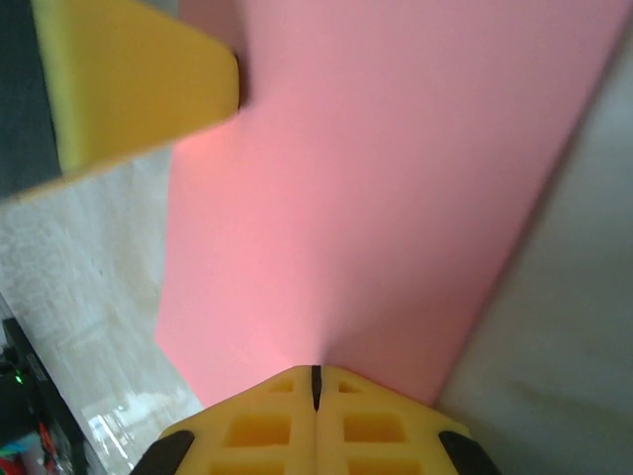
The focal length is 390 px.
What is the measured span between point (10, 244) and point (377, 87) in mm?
381

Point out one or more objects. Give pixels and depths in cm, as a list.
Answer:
- paper [376,178]: 7.2 cm

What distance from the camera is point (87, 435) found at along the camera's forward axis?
0.961 feet

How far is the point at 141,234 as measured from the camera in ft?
0.481

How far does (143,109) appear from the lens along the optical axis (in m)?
0.073

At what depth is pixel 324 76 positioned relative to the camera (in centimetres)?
7.5

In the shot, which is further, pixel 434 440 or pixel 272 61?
pixel 272 61

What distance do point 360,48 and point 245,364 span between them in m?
0.091

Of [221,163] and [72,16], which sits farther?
[221,163]

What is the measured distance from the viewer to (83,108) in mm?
67

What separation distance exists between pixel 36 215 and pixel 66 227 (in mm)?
61

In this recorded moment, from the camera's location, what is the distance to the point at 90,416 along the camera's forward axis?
274 mm

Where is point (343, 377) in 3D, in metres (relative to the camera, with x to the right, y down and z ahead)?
(0.006, 0.029, 0.084)

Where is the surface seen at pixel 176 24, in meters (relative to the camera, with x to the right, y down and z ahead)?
(-0.027, -0.042, 0.074)

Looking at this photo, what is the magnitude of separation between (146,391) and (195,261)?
95mm

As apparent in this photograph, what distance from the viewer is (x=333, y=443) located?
0.198 feet

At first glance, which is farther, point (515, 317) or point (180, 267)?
point (180, 267)

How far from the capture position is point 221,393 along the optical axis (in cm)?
13.3
